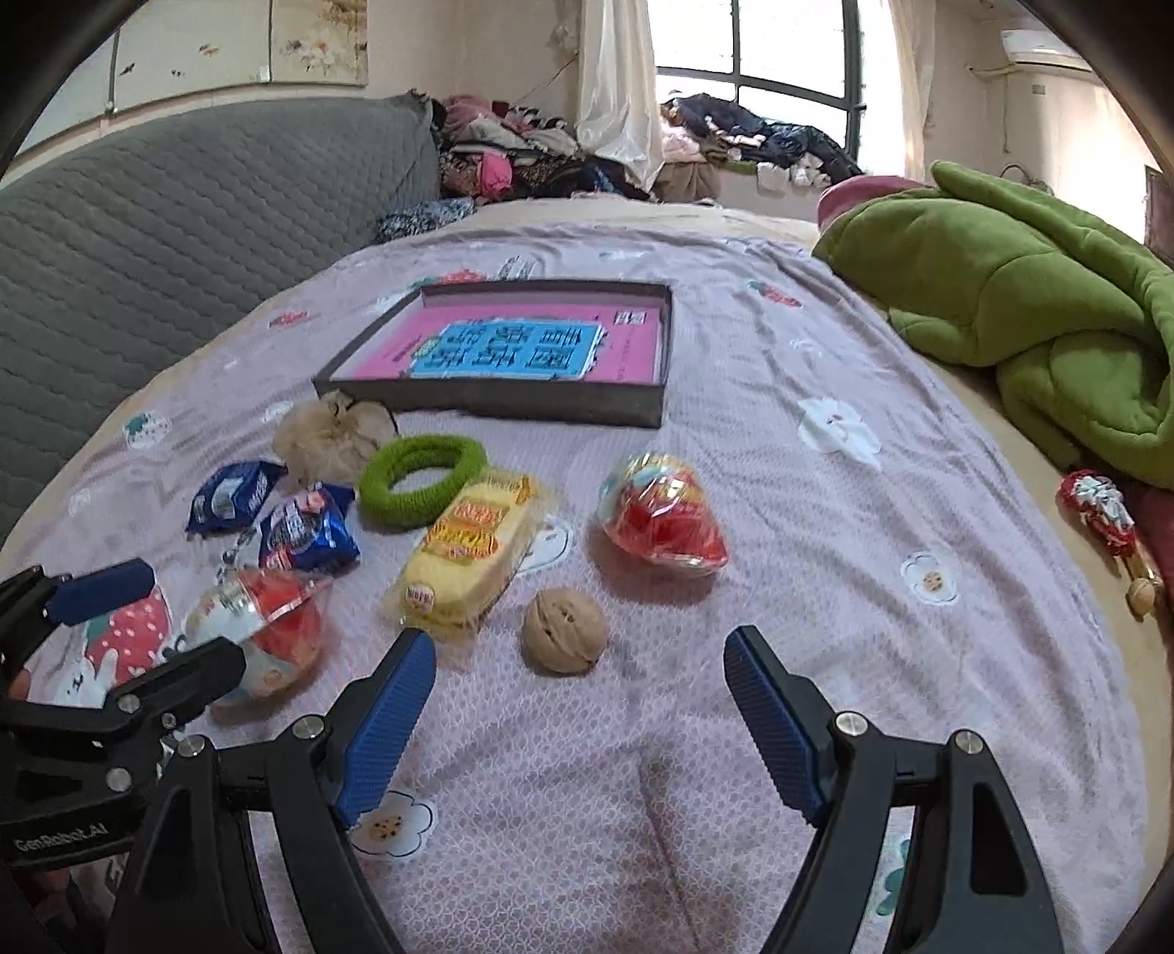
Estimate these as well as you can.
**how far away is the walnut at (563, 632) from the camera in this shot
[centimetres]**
17

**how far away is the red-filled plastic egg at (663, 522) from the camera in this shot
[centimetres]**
18

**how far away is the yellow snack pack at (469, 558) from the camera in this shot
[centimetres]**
18

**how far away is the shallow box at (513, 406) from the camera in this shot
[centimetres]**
32

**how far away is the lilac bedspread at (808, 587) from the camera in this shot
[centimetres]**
19

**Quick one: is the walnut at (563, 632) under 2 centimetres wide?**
No

